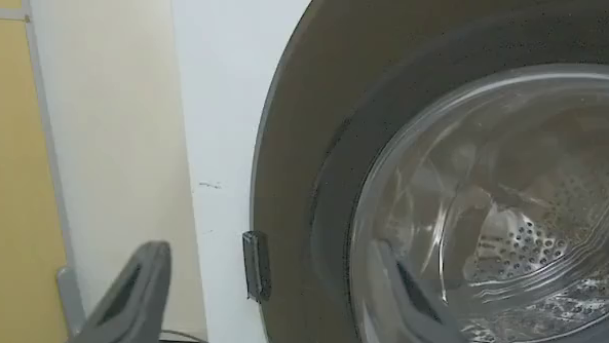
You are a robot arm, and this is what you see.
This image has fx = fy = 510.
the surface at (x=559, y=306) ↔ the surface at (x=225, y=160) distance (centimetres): 34.1
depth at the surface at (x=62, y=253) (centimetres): 105.6
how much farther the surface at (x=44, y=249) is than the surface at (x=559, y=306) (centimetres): 53.1
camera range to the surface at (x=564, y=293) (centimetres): 47.1
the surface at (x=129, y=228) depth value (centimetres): 106.7
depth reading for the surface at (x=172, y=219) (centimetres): 105.4
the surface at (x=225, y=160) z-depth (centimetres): 42.9
